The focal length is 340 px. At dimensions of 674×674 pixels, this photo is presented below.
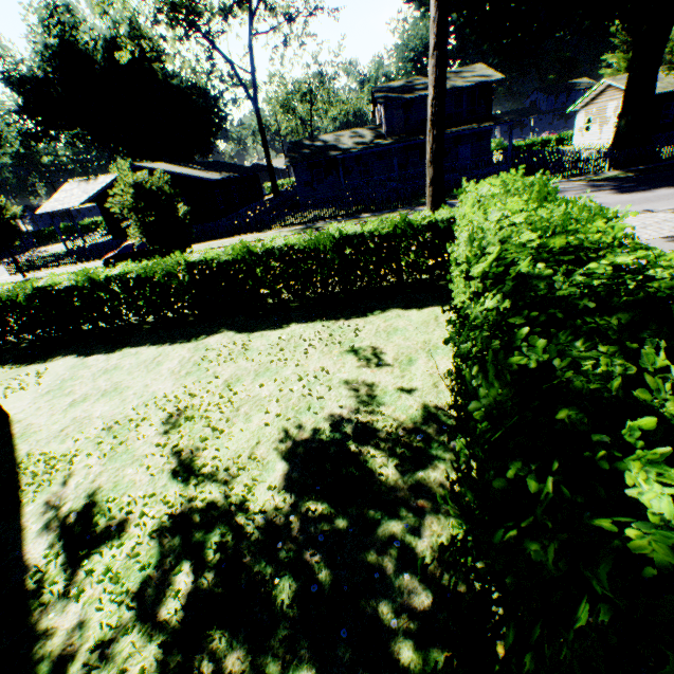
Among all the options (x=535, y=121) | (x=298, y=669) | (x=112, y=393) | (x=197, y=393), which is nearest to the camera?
(x=298, y=669)

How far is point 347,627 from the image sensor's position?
342 centimetres

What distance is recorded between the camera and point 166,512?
4.97 metres

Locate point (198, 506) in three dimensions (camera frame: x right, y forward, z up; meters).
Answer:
(-2.06, 5.03, -2.51)

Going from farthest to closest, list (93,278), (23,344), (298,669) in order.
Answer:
(23,344)
(93,278)
(298,669)

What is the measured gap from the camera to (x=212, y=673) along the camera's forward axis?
10.7ft

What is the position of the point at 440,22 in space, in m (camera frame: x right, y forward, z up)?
(3.31, 10.80, 10.03)

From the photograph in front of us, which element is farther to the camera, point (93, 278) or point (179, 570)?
point (93, 278)

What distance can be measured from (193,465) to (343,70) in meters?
73.7

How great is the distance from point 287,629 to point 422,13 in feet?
92.8

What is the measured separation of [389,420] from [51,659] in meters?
5.00

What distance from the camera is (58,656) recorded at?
3.64 m

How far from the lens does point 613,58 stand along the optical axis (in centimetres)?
4091

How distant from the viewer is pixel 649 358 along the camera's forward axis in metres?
2.14

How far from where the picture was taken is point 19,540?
199 inches

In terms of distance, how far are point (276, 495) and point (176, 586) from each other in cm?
153

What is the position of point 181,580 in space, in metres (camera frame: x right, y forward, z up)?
(-1.89, 4.12, -2.96)

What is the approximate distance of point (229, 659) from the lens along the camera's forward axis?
3.36 metres

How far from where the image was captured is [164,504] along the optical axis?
5136 millimetres

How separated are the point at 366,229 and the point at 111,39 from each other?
49.3m

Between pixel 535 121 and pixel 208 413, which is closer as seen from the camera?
pixel 208 413

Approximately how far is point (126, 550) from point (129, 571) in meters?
0.43

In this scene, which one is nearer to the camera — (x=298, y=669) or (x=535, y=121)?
(x=298, y=669)
